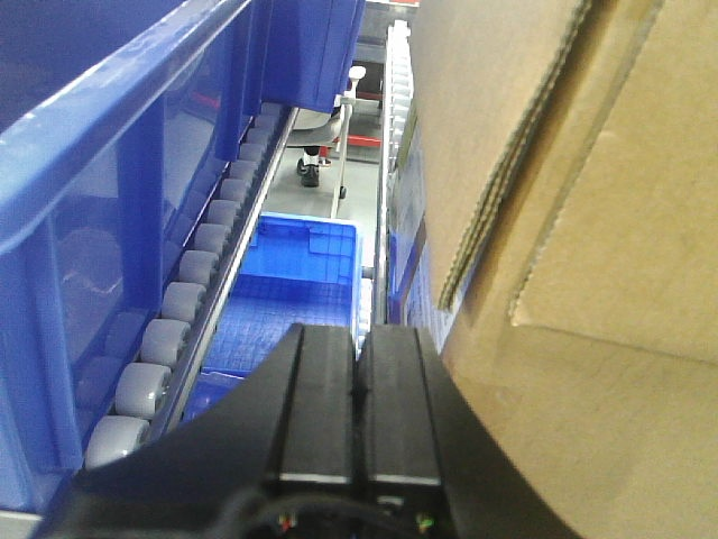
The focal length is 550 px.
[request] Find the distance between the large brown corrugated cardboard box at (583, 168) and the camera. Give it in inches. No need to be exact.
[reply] 6
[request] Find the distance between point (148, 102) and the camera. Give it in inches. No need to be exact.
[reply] 9
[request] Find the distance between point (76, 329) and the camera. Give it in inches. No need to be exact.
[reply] 9
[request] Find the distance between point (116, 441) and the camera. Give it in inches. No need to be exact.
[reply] 11
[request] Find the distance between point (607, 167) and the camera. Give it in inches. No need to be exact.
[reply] 6
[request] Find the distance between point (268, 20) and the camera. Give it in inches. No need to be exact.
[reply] 20
